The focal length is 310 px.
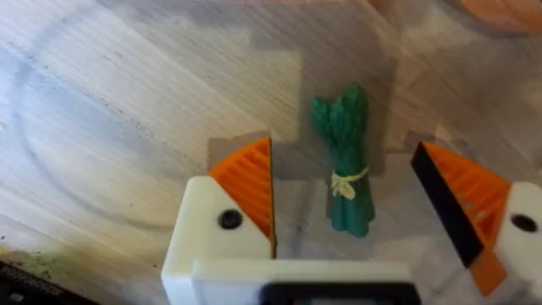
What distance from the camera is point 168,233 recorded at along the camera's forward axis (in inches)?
8.90

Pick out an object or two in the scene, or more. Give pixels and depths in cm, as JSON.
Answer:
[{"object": "worktop", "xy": [127, 110], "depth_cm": 19.7}]

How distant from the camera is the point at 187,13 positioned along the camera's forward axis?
18.3 cm

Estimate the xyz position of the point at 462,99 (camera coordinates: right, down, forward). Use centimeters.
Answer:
(13.3, -3.8, 21.1)

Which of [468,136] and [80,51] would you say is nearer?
[80,51]

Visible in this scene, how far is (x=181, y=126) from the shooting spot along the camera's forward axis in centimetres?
20.3

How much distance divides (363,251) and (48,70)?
0.250 metres

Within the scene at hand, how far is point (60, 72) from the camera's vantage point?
18.7cm

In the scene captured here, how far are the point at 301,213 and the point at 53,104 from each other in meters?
0.180

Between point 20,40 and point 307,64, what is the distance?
17.1cm

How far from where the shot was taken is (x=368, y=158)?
0.219 m

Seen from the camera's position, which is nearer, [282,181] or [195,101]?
[195,101]

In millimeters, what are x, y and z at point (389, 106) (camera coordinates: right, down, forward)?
(82, -33, 209)

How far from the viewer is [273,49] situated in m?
0.192

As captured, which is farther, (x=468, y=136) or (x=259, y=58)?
(x=468, y=136)

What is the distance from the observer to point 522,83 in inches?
8.29

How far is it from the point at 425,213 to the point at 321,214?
0.081 metres

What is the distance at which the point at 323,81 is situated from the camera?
0.200 metres
